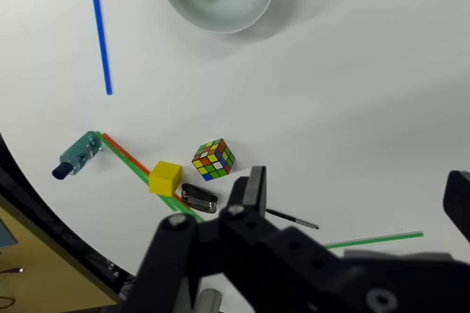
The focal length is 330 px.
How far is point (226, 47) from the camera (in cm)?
54.3
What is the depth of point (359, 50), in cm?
52.5
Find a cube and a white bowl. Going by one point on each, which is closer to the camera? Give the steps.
Cube: at (213, 161), depth ~ 61.7 cm
White bowl: at (223, 11), depth ~ 48.8 cm
Comparison: 48.8 < 61.7
Closer: white bowl
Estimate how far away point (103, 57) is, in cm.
57.2
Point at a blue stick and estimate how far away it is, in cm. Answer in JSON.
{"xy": [97, 4], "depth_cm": 52.1}
